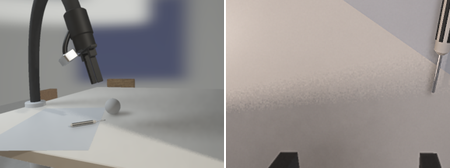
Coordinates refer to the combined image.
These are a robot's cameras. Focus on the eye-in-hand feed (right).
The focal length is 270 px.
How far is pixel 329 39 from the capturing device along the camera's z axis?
212 millimetres

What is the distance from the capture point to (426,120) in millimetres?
213

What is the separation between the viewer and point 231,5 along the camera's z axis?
0.231 metres

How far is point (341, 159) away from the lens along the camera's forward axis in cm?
26.9

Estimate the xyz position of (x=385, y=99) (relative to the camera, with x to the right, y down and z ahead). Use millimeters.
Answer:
(40, 13, 218)

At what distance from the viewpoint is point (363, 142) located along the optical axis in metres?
0.248

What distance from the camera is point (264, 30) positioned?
230 mm

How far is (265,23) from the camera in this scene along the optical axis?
0.743ft

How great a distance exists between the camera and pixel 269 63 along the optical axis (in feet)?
0.798

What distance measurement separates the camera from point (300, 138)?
273 mm
